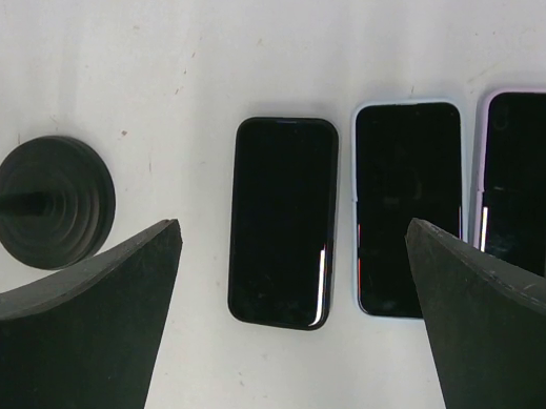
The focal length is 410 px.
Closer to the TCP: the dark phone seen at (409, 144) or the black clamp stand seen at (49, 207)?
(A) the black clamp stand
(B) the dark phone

B

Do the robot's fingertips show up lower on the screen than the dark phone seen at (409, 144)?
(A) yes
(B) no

A

